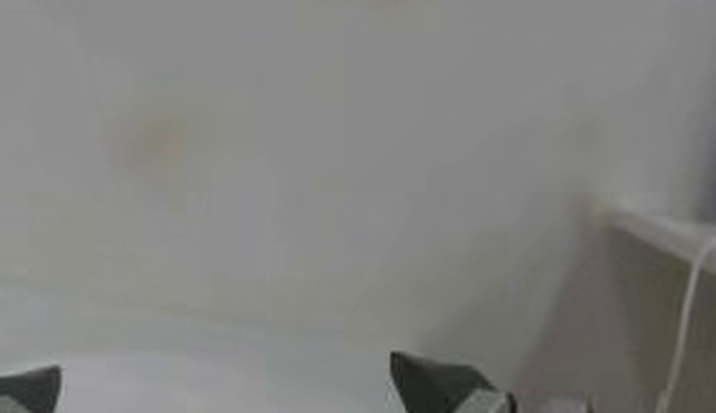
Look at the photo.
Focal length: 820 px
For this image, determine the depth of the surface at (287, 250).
28.1 inches
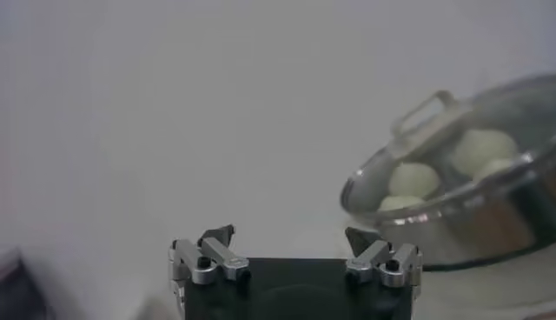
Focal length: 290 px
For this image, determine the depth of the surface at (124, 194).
27.3 inches
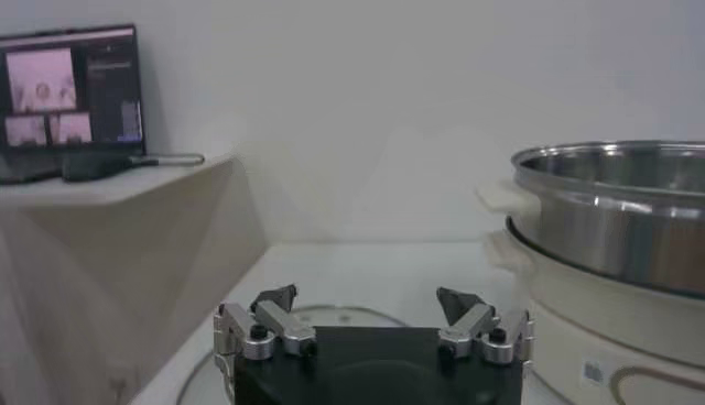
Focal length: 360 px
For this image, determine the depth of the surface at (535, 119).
26.3 inches
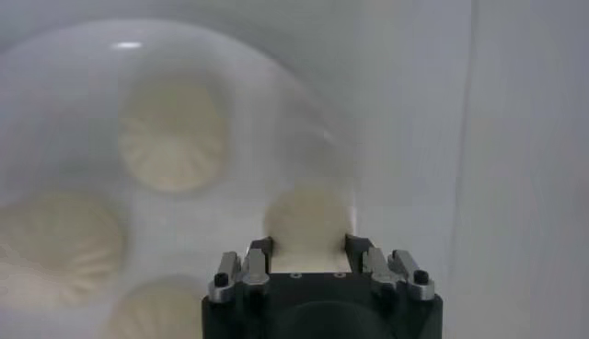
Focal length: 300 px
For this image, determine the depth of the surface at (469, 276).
15.1 inches
